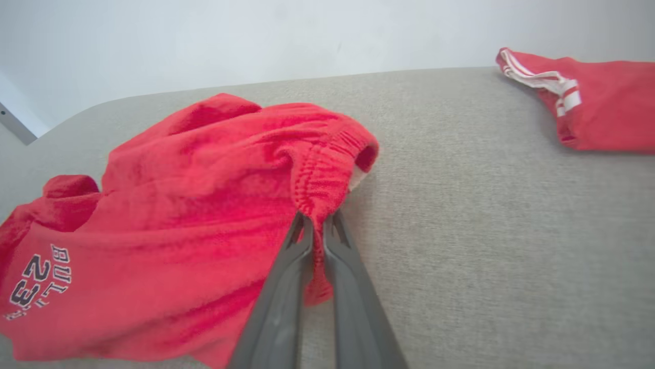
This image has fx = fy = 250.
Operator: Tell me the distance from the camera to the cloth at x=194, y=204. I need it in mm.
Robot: 164 mm.
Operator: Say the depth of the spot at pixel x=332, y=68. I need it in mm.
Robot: 537 mm.
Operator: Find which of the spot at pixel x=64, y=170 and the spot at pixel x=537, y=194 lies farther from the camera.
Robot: The spot at pixel x=64, y=170.
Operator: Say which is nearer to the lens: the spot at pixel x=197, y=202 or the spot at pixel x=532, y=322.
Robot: The spot at pixel x=532, y=322.
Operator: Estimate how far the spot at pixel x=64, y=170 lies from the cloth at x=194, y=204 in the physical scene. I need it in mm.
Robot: 290 mm.
